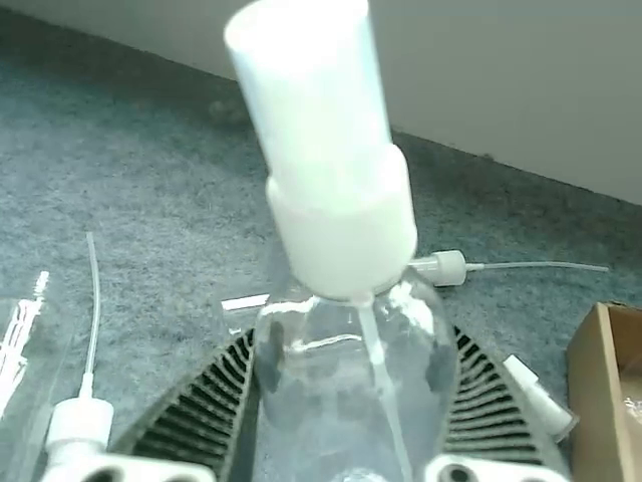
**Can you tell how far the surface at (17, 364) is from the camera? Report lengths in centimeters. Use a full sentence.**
The estimated depth of the surface at (17, 364) from the camera is 21.5 cm.

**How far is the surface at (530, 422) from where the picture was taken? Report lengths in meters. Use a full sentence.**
The range from the camera to the surface at (530, 422) is 0.084 m.

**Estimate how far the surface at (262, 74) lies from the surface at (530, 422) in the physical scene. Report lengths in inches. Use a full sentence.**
The distance separating the surface at (530, 422) and the surface at (262, 74) is roughly 3.0 in.

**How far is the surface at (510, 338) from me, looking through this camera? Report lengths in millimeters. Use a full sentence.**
Measured from the camera, the surface at (510, 338) is 275 mm away.

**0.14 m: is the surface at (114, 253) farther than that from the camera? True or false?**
true

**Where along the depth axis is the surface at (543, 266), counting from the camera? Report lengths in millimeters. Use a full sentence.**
The depth of the surface at (543, 266) is 334 mm.

